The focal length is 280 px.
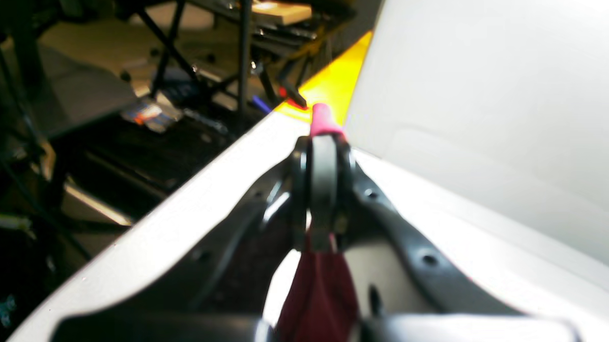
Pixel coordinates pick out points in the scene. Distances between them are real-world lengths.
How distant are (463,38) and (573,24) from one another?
11.9cm

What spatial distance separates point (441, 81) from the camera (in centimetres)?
42.2

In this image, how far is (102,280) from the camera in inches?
13.39

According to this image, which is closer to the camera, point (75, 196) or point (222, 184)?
point (222, 184)

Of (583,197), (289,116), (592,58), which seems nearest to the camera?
(592,58)

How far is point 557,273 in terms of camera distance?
1.455 feet

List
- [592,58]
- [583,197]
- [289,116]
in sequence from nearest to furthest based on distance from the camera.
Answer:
[592,58], [583,197], [289,116]

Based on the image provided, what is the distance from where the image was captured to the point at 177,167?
77.9 centimetres

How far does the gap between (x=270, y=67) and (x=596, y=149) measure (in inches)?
25.66

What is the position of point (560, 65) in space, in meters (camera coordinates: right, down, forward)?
(0.333, -0.138, 0.341)

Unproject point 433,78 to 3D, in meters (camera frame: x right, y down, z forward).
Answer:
(0.203, -0.147, 0.426)

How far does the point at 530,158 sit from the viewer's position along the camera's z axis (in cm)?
42.9

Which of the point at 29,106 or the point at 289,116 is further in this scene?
the point at 289,116

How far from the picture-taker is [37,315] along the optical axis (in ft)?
0.999

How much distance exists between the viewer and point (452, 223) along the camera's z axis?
1.595 ft

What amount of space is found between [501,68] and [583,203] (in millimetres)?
274

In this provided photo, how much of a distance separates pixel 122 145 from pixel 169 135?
125mm

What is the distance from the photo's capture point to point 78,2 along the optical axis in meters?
2.513

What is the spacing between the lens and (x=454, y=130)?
462 millimetres

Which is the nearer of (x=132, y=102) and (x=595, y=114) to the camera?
(x=595, y=114)

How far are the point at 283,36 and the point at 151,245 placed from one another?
58.1cm

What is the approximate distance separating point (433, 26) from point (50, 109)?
55.0 cm

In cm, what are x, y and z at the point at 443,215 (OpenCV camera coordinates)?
(25.6, 8.2, 49.7)
